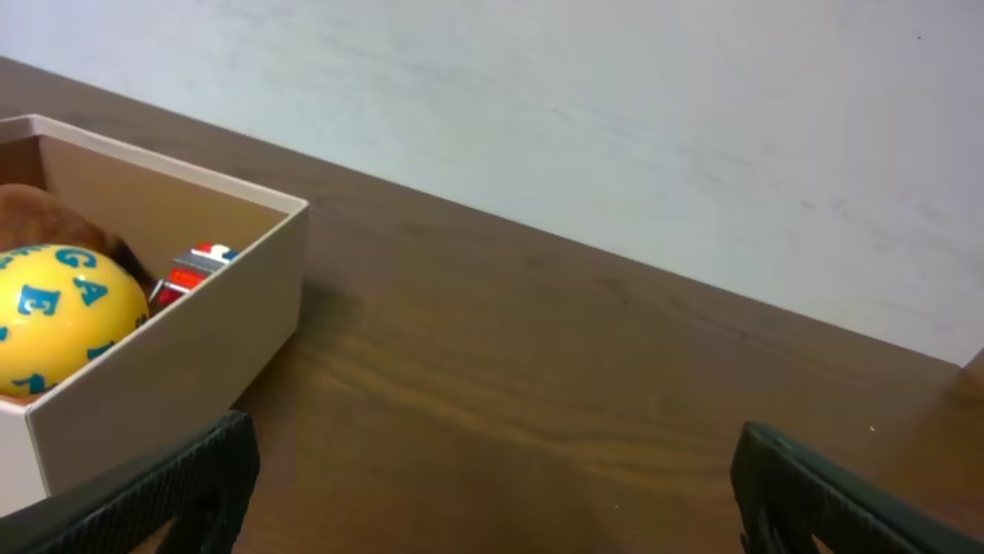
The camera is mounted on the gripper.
Counting only the direction the gripper points, the ball at (56, 308) is ahead of the jaw tips by 93 mm.
With the gripper as reference, the ball at (56, 308) sits to the left.
